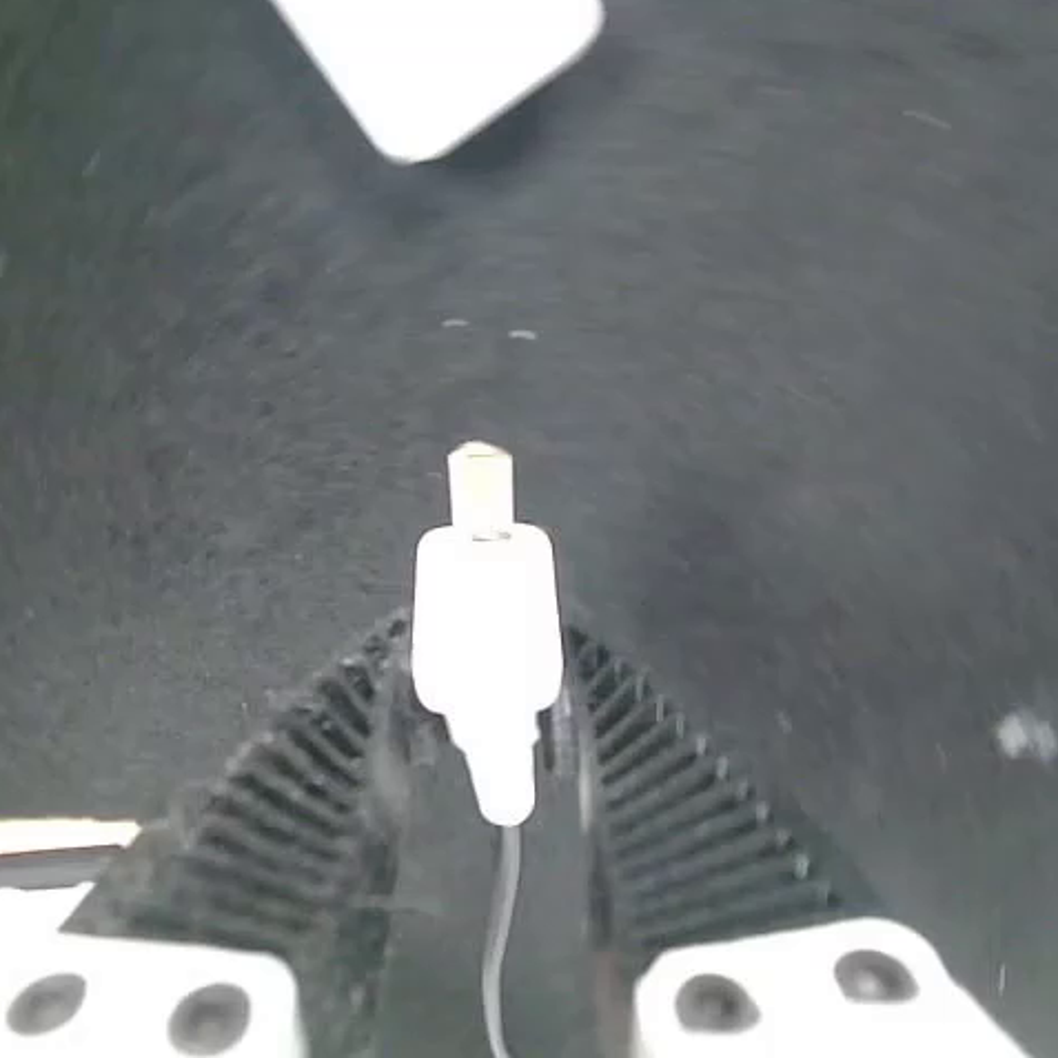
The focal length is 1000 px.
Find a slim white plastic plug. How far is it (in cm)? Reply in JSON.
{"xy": [489, 659], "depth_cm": 11.7}
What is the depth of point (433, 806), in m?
0.19
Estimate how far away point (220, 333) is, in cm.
15.6
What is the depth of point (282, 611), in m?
0.17
